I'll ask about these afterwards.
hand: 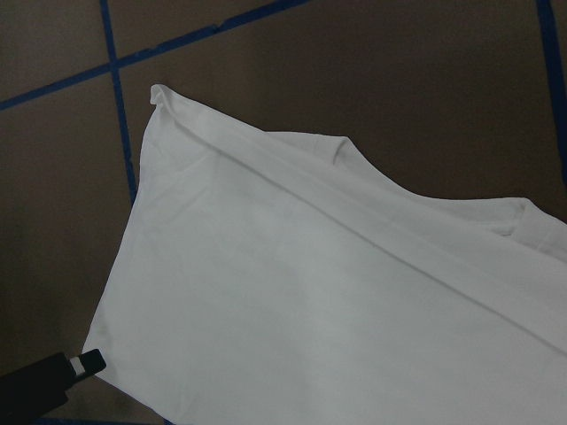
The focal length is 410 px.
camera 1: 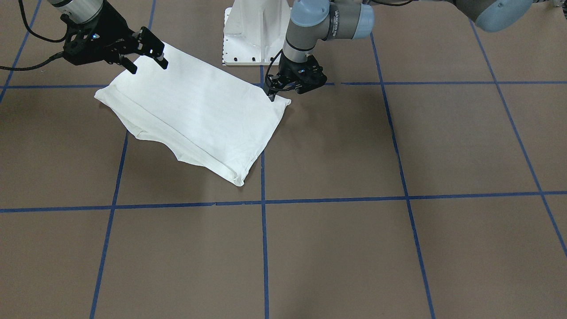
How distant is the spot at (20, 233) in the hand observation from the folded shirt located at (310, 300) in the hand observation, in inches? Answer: 14.7 in
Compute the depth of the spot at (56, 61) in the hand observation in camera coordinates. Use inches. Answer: 18.2 in
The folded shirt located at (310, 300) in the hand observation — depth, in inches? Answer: 14.6 in
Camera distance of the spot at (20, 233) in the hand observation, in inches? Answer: 19.6 in
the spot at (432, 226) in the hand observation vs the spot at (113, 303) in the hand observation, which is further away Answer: the spot at (113, 303) in the hand observation
